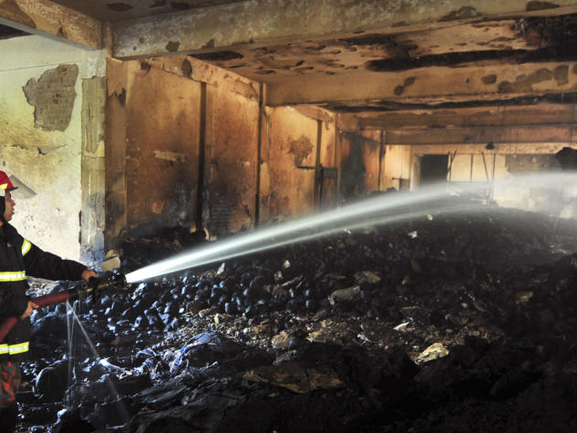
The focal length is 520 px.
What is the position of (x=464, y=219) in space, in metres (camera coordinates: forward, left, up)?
(14.23, -4.78, -0.09)

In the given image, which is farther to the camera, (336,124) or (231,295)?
(336,124)

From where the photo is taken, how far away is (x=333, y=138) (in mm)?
14415

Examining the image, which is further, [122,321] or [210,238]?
[210,238]

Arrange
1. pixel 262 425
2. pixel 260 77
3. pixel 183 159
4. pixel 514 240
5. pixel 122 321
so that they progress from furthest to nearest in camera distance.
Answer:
pixel 514 240, pixel 260 77, pixel 183 159, pixel 122 321, pixel 262 425

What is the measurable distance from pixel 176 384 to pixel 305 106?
381 inches

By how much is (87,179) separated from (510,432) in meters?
5.88

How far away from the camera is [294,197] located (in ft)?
40.9

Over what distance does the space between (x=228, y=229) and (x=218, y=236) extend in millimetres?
371

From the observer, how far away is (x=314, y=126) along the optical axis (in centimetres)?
1329

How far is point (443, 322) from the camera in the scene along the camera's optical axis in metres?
5.54

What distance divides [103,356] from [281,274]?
2.57 metres

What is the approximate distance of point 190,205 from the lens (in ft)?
28.0

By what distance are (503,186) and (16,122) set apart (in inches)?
859

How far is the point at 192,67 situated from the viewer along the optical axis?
832 cm

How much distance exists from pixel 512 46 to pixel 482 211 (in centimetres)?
1030

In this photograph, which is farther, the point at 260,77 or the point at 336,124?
the point at 336,124

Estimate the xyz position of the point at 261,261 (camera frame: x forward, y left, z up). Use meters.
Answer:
(7.31, 0.39, -0.64)

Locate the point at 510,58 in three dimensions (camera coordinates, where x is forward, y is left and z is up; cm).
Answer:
(777, -322, 228)

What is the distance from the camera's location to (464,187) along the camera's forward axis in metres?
24.4

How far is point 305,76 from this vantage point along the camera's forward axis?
9.75m

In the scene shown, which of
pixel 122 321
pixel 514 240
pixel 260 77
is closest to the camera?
pixel 122 321

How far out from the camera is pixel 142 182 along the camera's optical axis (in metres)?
7.42
